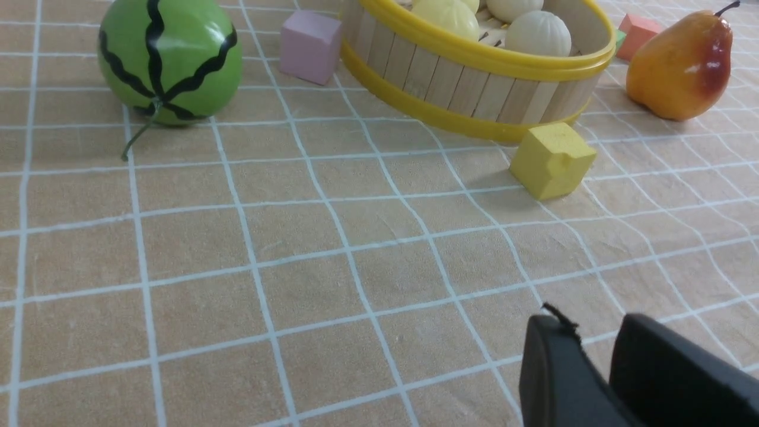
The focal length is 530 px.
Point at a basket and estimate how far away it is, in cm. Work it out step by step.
Location: (483, 91)
Edges: (350, 71), (602, 71)
Size in pixels = 602 - 350 = 252 px
True size ≈ 17.9 cm
Depth = focal length * true size / size in pixels = 530 * 17.9 / 252 = 37.6 cm
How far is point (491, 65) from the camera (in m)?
0.34
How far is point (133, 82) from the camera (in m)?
0.27
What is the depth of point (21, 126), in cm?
28.0
